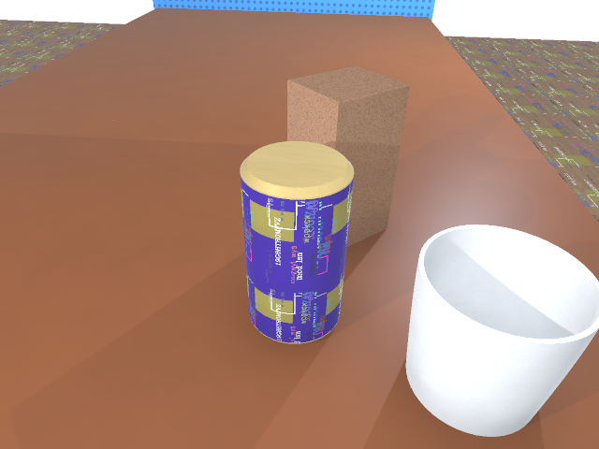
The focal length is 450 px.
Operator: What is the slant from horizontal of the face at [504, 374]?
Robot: 86°
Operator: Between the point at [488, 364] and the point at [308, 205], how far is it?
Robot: 117 millimeters
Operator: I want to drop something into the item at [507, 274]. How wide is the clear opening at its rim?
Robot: 86 millimeters
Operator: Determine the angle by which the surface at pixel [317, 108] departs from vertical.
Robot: 0°
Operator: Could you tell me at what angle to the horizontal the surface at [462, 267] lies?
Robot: 86°
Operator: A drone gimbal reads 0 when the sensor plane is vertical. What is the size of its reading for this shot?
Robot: 35°
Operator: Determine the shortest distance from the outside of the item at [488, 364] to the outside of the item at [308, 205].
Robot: 45 millimeters
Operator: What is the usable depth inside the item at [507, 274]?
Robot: 83 millimeters
